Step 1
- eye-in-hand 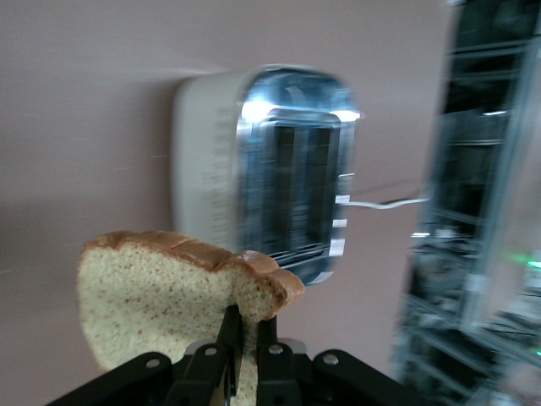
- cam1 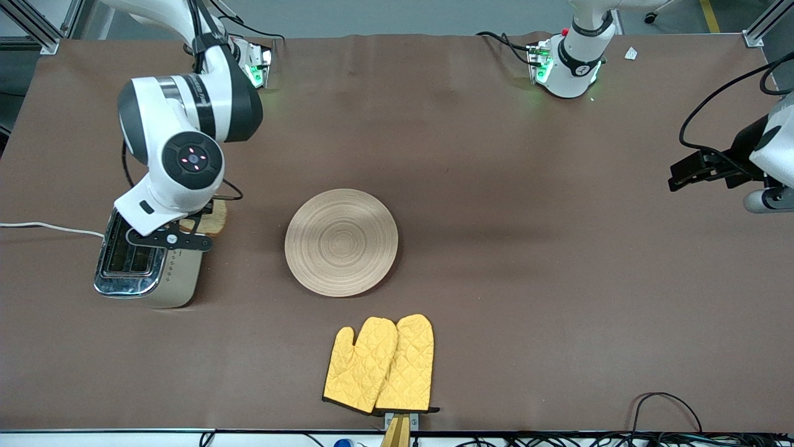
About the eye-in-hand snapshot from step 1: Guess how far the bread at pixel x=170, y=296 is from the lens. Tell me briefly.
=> Looks like 16.7 cm.
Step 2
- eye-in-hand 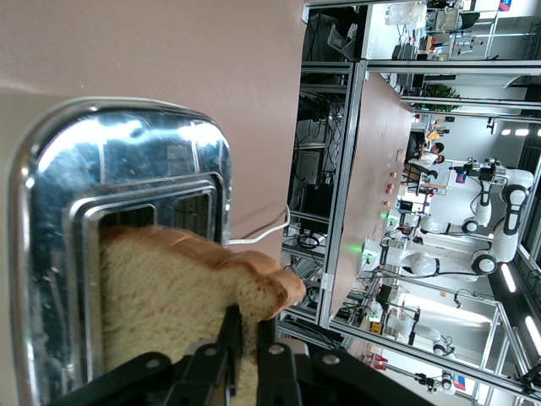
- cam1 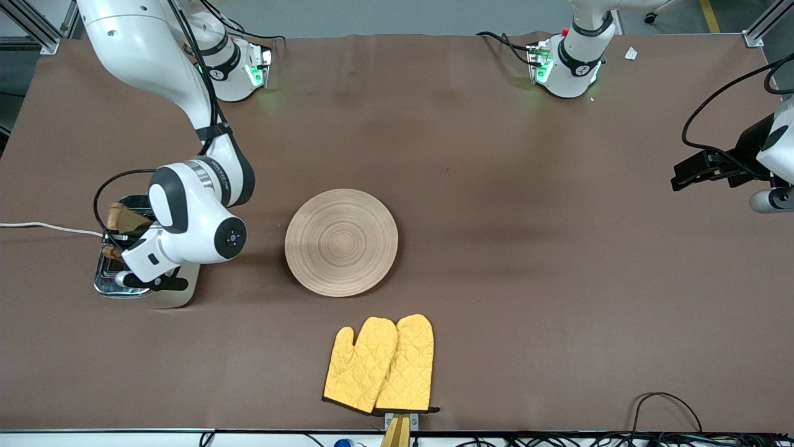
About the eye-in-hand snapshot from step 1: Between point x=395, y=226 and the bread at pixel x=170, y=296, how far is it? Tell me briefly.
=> Around 74.3 cm.
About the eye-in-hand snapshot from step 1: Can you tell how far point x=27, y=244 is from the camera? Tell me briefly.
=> Maybe 36.5 cm.
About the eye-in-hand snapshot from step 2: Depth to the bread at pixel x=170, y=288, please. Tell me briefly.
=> It's roughly 16.9 cm from the lens.
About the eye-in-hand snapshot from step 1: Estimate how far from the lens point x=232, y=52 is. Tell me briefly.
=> That's 45.4 cm.
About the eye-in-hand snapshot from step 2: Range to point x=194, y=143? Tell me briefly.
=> The depth is 20.7 cm.
